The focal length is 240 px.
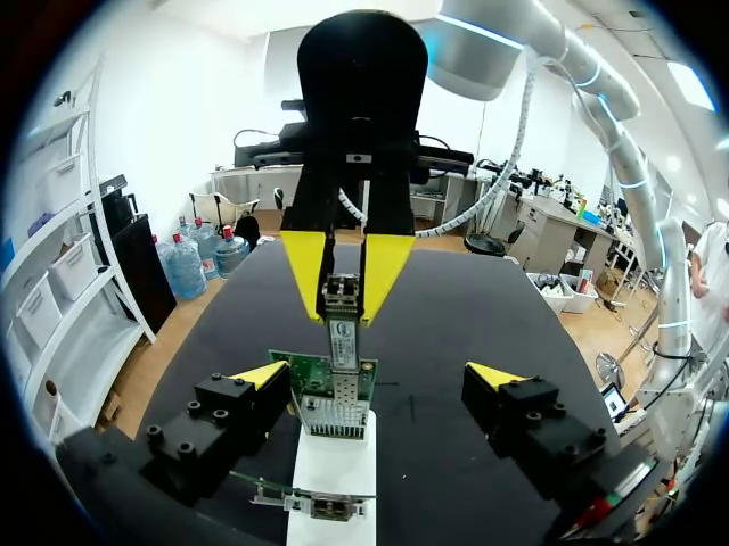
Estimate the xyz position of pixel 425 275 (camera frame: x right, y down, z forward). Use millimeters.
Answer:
(102, -5, 490)

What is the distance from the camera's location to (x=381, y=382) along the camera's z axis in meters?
0.280

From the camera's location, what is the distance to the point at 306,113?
0.114m

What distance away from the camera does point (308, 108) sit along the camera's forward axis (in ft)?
0.363

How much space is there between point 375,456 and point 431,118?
2981mm

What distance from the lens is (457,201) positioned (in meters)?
2.600

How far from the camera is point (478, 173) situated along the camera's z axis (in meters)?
2.222

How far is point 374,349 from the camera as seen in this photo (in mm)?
324

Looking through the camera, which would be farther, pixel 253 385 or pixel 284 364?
pixel 284 364

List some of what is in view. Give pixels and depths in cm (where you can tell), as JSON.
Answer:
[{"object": "network port", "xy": [350, 389], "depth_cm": 14.2}, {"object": "optical module", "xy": [343, 300]}]

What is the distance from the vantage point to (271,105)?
2.156 m

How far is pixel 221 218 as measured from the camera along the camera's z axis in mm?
1609

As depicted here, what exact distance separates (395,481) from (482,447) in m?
0.106

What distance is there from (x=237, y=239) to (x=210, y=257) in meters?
0.427

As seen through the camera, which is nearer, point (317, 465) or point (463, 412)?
point (317, 465)

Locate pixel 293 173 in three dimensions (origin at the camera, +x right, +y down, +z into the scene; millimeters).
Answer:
(-1010, -1282, 2610)

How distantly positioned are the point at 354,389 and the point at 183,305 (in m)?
1.801

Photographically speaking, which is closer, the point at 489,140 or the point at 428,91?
the point at 428,91
